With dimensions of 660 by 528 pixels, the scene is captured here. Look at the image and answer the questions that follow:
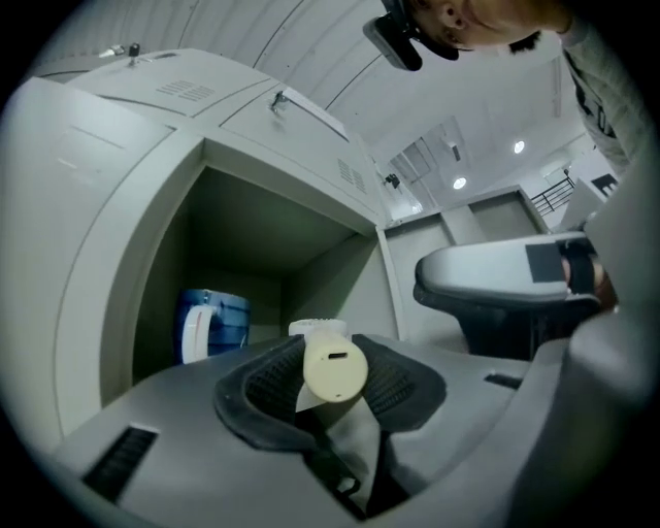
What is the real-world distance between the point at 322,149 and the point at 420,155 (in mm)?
4894

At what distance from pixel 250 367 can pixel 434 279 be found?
0.335 feet

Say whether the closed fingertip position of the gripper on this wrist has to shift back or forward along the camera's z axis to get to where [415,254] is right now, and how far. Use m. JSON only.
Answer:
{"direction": "forward", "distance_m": 0.095}

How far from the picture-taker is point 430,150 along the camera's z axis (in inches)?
127.55

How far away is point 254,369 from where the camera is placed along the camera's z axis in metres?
0.06

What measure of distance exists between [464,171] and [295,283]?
6081mm

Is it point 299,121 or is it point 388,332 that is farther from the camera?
point 299,121

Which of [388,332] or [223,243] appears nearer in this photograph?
[388,332]

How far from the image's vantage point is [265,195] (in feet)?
0.64

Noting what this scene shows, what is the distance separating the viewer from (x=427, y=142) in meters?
3.09

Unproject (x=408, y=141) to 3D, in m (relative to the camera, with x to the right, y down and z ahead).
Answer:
(0.759, -1.186, 1.192)

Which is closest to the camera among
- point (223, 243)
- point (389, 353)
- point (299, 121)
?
point (389, 353)

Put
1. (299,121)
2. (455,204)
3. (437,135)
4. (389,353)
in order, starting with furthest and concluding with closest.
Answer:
(437,135), (299,121), (455,204), (389,353)

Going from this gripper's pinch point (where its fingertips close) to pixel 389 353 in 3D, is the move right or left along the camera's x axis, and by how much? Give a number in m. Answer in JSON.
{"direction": "right", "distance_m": 0.026}

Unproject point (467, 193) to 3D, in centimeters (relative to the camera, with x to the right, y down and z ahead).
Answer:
(473.0, -242.7, 407.7)

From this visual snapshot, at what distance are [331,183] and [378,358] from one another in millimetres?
205

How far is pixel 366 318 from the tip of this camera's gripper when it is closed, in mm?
139

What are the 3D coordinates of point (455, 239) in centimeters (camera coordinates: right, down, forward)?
(16.5, -3.1, 17.3)

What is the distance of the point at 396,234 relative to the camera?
231mm

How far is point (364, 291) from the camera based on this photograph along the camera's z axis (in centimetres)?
25.1

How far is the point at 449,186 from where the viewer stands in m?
4.16

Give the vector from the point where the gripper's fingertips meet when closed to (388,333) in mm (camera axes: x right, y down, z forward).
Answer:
(72, 45, 89)

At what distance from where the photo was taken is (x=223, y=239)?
276mm

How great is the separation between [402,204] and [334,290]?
0.33m

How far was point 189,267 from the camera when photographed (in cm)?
33.4

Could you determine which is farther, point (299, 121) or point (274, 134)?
point (299, 121)

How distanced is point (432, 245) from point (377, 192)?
18.0 centimetres
